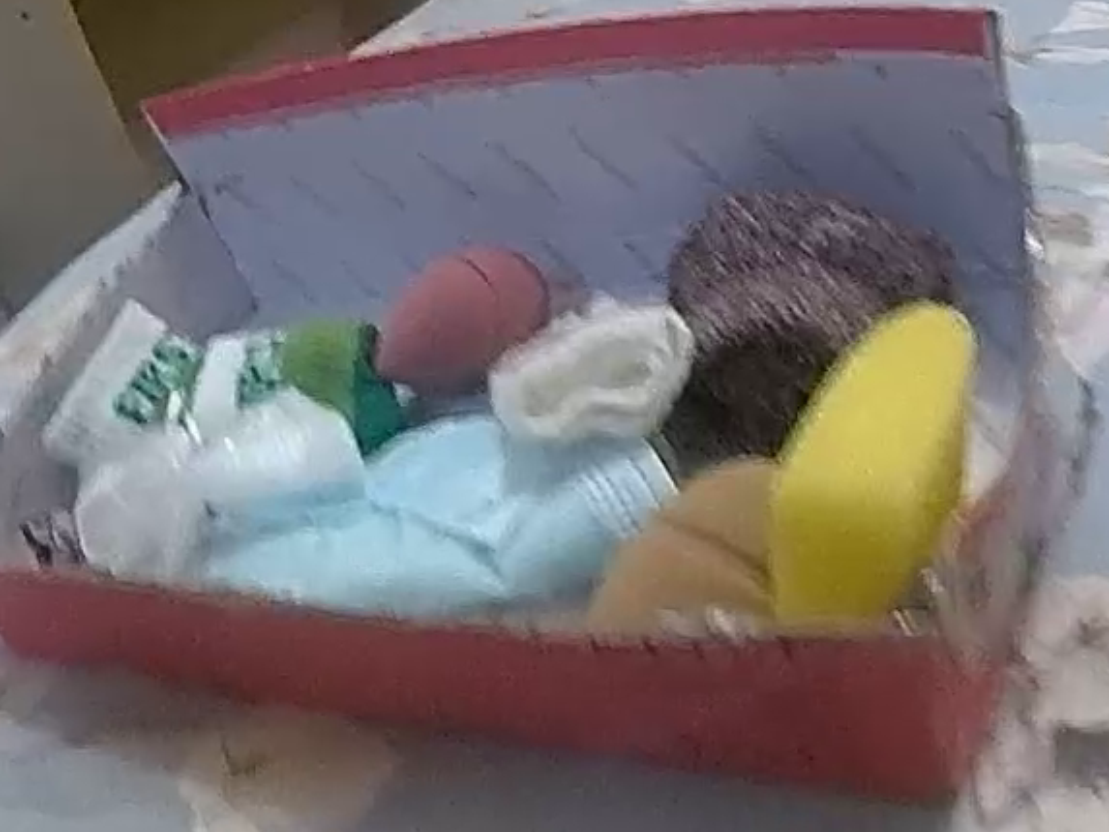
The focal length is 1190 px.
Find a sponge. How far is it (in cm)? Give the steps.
Pixel: (875, 457)
Opposite edges: (782, 455), (963, 473)
Size in the image = √((963 - 782)² + (473 - 455)²) = 182 px
True size ≈ 3.2 cm
Distance = focal length × true size / size in the image = 1190 × 3.2 / 182 = 20.9 cm
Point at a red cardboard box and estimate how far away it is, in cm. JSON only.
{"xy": [564, 144], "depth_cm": 32.8}
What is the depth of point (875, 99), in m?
0.279
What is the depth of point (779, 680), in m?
0.206
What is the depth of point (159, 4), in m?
1.736
